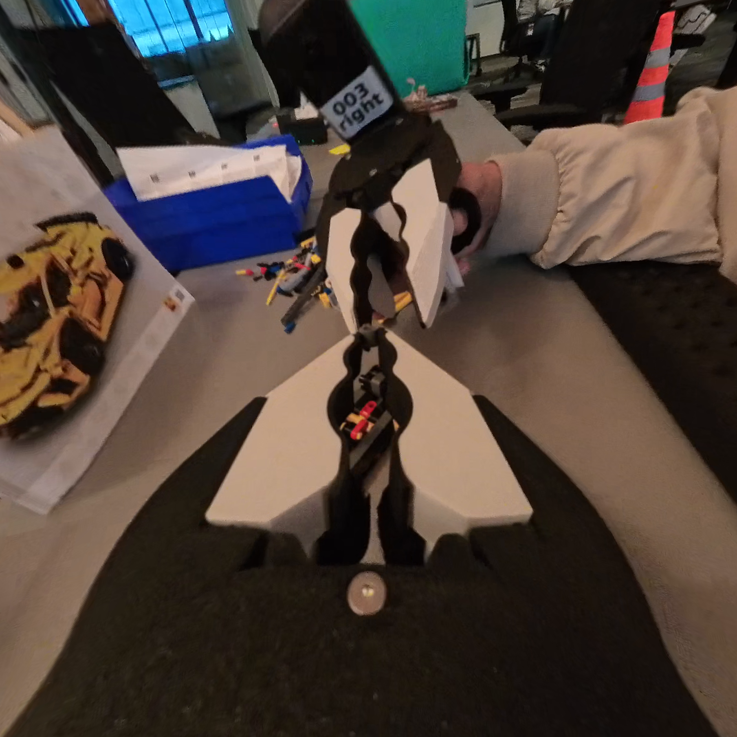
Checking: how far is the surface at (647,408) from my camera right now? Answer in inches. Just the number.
8.5
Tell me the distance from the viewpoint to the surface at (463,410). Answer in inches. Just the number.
3.6
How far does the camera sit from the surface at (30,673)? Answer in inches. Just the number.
7.2
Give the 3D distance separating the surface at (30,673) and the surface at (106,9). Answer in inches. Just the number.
186.6
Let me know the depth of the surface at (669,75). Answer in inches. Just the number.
116.0
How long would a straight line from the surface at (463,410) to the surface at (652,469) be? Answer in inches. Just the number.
7.1
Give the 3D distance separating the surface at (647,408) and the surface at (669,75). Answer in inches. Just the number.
182.1
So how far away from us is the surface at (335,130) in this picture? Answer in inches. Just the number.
8.5
